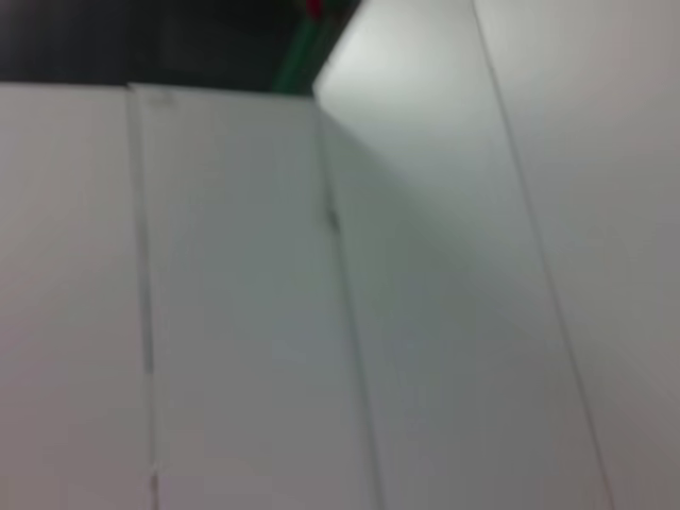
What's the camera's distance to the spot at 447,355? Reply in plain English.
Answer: About 32.7 in from the camera.
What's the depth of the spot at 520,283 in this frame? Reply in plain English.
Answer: The spot at 520,283 sits about 29.3 in away.
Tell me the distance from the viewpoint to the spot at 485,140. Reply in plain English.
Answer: 30.6 in, roughly.
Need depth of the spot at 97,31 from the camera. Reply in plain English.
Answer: 89.5 in or so.
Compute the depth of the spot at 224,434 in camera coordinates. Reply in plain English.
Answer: About 33.9 in from the camera.
